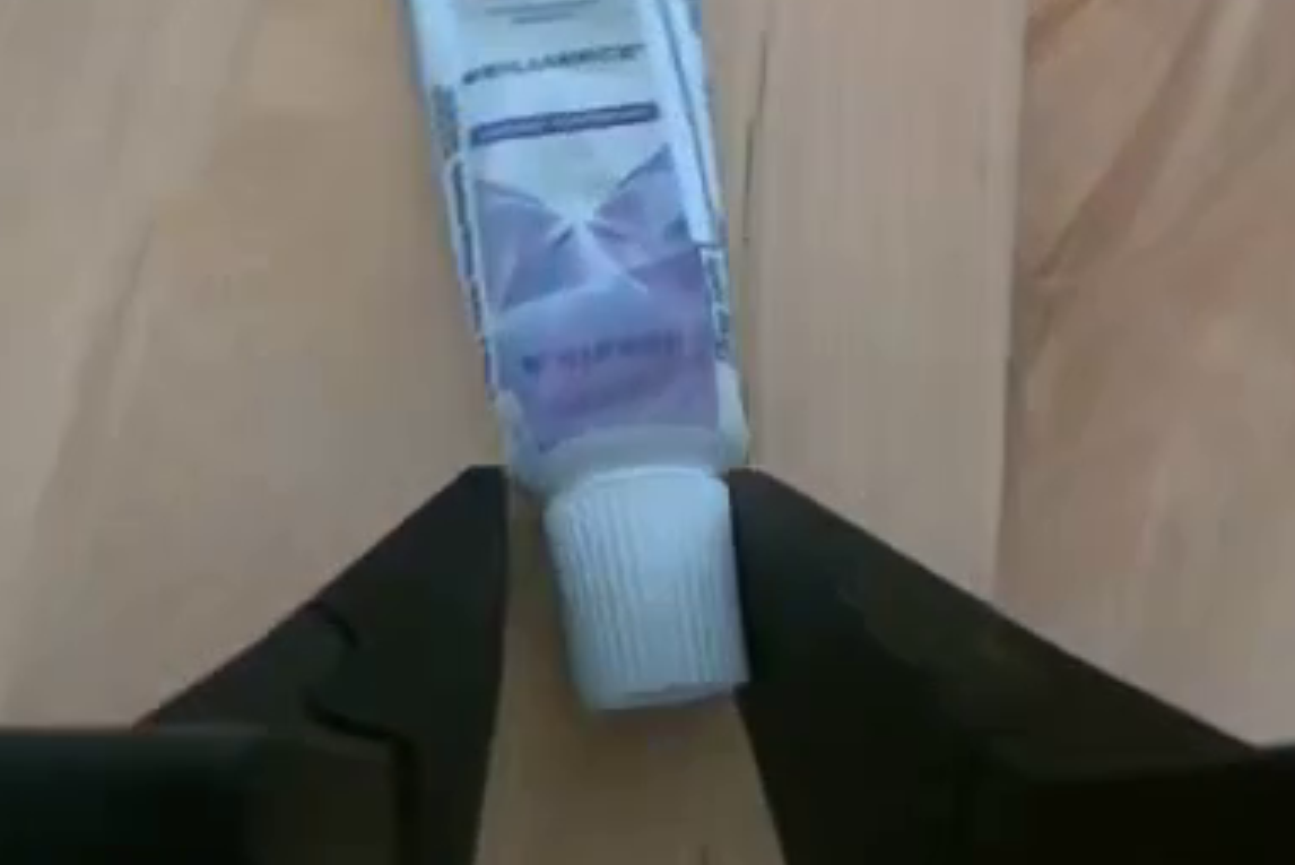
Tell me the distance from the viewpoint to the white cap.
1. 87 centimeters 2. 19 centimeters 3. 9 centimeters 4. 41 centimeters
3
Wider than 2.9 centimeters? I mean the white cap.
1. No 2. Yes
1
